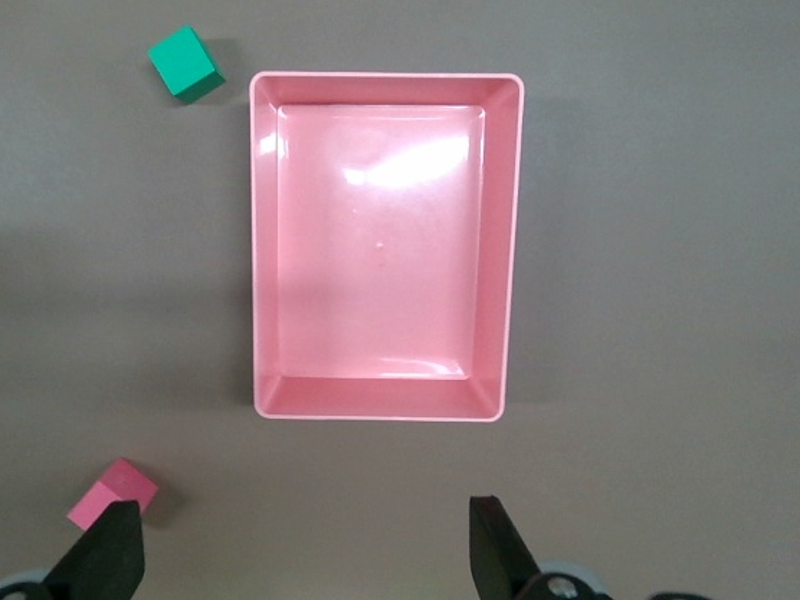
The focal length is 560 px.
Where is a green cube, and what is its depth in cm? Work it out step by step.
Position in the image: (187, 69)
Endpoints: (164, 79), (207, 53)
Size in pixels = √((207 - 164)² + (79 - 53)²) = 50 px
Physical size ≈ 4.9 cm
Depth = focal length · physical size / size in pixels = 560 · 4.9 / 50 = 54.9 cm
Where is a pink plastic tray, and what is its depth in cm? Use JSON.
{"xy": [386, 174], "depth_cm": 59.3}
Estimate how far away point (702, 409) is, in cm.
63.3
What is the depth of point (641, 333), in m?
0.619
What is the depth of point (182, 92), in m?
0.542
